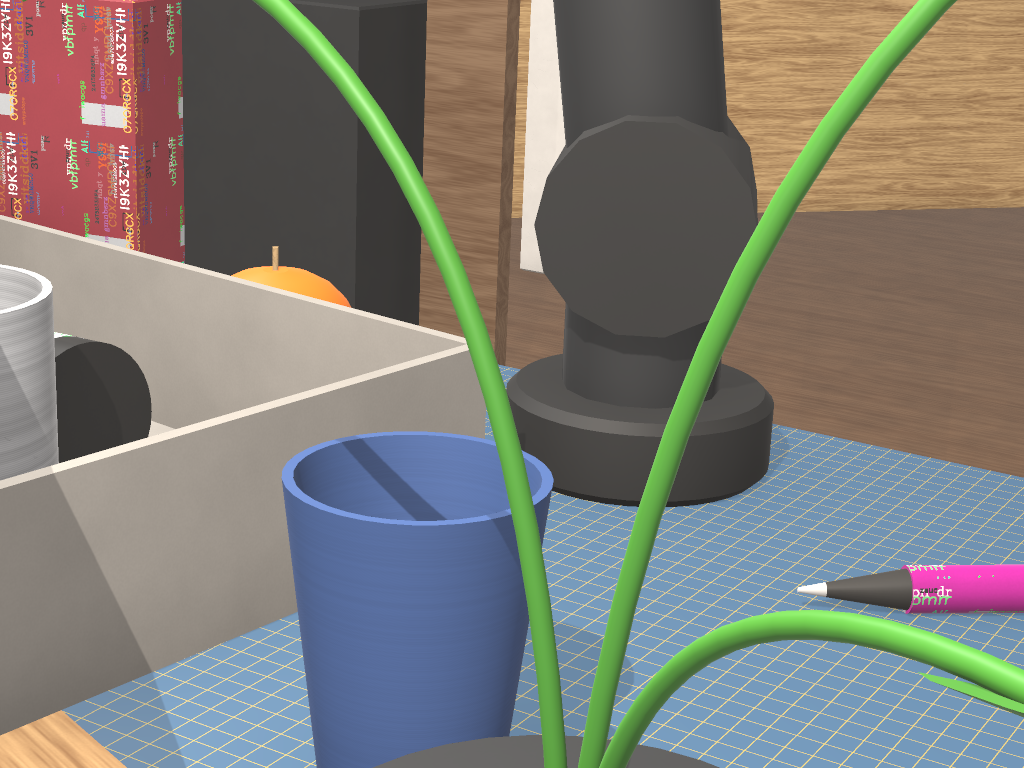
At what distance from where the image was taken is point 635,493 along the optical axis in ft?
2.377

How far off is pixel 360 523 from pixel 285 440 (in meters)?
0.150

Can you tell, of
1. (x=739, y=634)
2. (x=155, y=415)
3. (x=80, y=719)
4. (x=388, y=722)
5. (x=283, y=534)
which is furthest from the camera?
(x=155, y=415)

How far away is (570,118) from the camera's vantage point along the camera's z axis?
2.378 ft

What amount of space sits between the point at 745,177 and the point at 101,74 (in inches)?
11.64

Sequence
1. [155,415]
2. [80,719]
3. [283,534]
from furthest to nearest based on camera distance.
[155,415] > [283,534] > [80,719]

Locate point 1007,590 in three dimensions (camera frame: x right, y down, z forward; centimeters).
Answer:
(17.1, 7.1, 63.6)

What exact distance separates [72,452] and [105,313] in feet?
0.531

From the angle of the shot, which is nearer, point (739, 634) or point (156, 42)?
point (739, 634)

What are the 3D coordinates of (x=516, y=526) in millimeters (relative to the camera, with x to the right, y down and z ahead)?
(1, 23, 303)

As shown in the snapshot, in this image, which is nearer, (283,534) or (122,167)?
(283,534)

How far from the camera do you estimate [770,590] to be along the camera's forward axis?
25.83 inches

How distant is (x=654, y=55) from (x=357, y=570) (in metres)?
0.308

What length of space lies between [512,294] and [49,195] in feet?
9.156

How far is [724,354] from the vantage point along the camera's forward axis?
10.728ft

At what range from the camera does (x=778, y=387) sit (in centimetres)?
309.1

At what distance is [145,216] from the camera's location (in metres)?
0.828

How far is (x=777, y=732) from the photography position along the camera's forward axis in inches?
21.80

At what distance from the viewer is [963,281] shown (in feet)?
12.707

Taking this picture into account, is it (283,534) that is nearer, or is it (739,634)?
(739,634)

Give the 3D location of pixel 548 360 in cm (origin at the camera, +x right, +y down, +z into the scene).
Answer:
(1.6, -1.0, 79.8)

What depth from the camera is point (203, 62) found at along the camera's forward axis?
8.664 ft

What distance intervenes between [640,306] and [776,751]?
0.221 m
